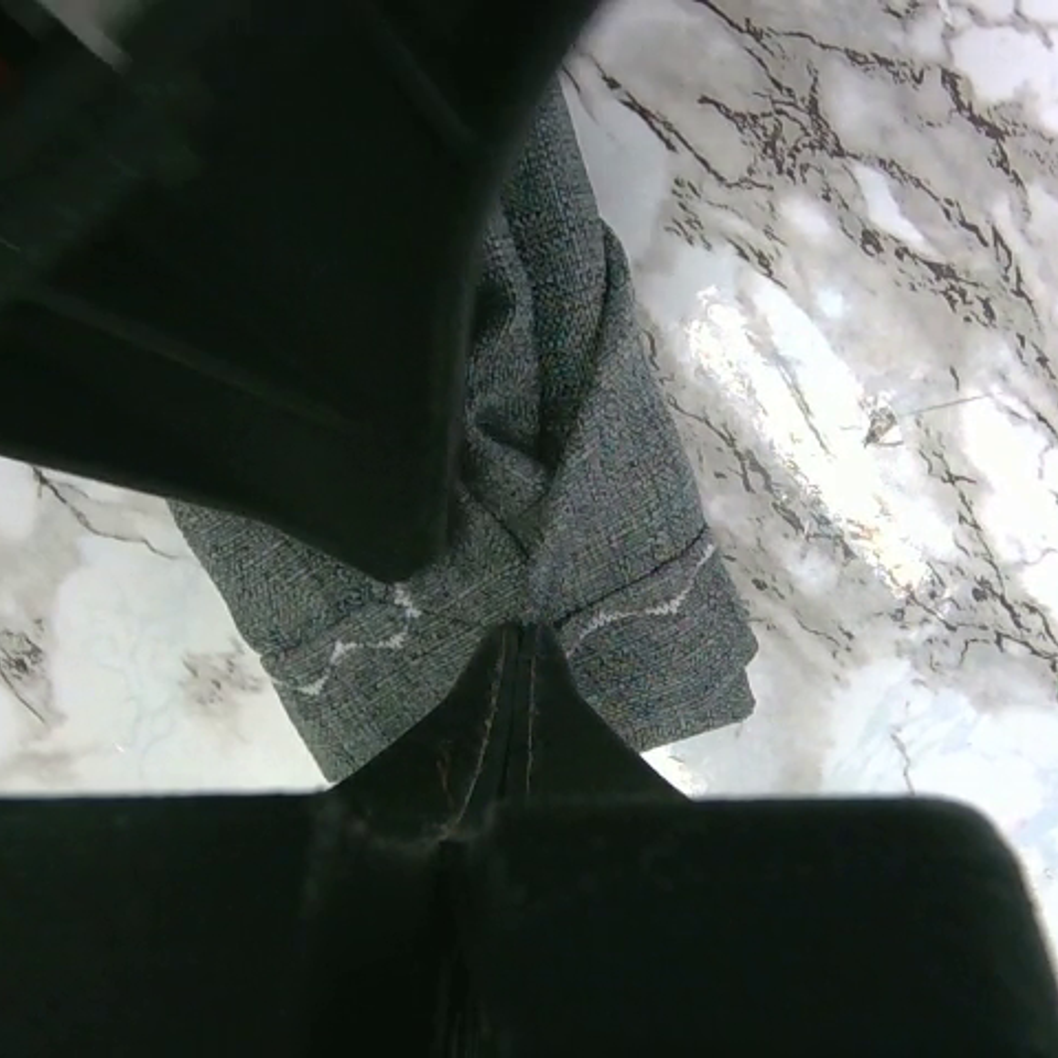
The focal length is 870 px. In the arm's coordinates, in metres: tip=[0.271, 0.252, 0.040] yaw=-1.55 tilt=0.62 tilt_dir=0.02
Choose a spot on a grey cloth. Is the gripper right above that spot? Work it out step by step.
Grey cloth: pixel (580, 523)
Going straight down, the gripper lands at: (528, 600)
Gap right in the image: about 0.009 m
Gap up in the image: about 0.020 m
Image right, in the arm's axes = (cos(yaw), sin(yaw)) = (cos(-1.55), sin(-1.55)) = (0.021, -1.000)
Image up, in the arm's axes = (-sin(yaw), cos(yaw)) = (1.000, 0.021)
Move = gap right * image right + gap up * image up = 0.009 * (0.021, -1.000) + 0.020 * (1.000, 0.021) = (0.020, -0.009) m
Goal = tip + move = (0.271, 0.252) + (0.020, -0.009) = (0.291, 0.243) m
Distance to move = sqrt(0.020^2 + (-0.009)^2) = 0.022 m
Lined up (within 0.02 m)? 0.022 >= 0.02, so no
